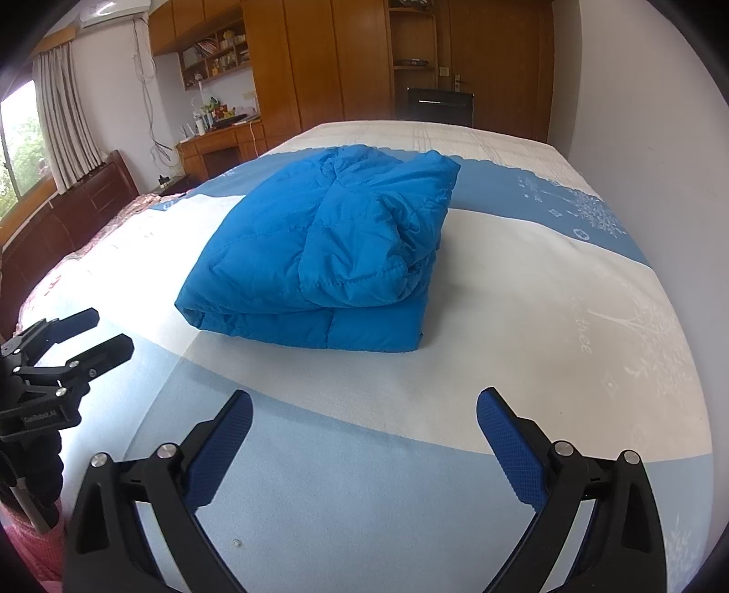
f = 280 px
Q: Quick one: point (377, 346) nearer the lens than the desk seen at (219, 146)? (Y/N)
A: Y
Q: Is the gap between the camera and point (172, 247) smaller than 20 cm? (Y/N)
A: N
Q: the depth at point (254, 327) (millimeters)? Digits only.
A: 242
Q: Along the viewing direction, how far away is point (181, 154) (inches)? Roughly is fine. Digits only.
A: 82
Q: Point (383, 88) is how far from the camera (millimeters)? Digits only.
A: 1503
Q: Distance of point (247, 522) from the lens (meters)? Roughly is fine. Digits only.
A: 0.14
